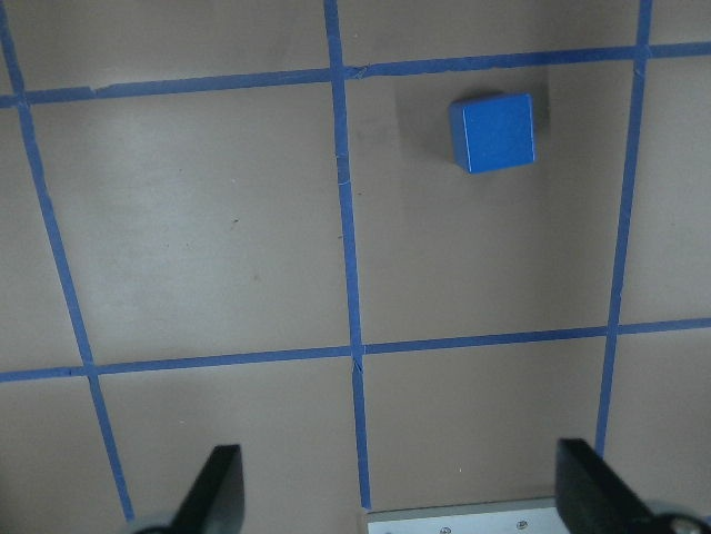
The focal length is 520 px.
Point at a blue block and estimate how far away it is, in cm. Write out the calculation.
Pixel: (492, 128)
Edge pixels: (452, 139), (532, 127)
Span in pixels = sqrt((532 - 452)**2 + (139 - 127)**2) = 81 px
Physical span ~ 5.9 cm
Depth = focal length * physical span / span in pixels = 520 * 5.9 / 81 = 37.9 cm
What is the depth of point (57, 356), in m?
0.463
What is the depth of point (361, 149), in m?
0.414
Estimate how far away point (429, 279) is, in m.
0.453
